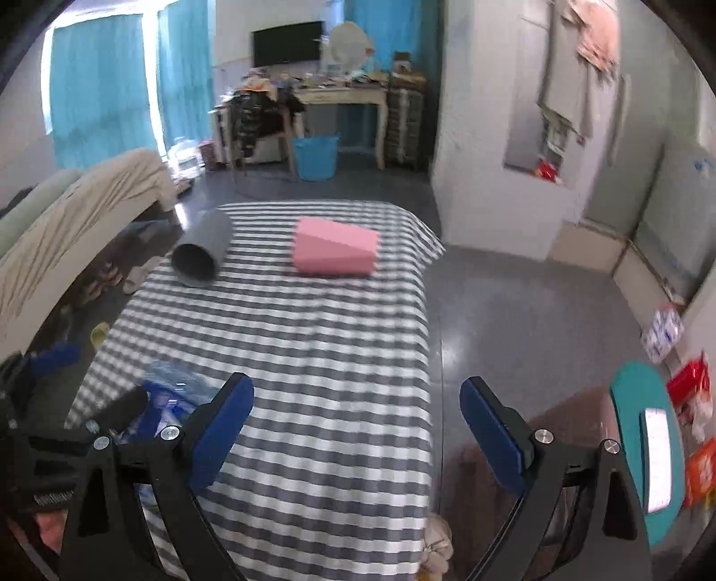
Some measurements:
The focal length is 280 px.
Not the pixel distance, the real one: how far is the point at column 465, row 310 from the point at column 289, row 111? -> 1.70 meters
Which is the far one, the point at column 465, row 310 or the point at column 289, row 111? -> The point at column 289, row 111
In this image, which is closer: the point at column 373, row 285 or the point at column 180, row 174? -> The point at column 373, row 285
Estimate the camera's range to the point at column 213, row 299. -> 0.31 meters
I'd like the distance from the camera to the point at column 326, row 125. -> 2.26 meters
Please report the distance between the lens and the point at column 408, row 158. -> 2.07 meters
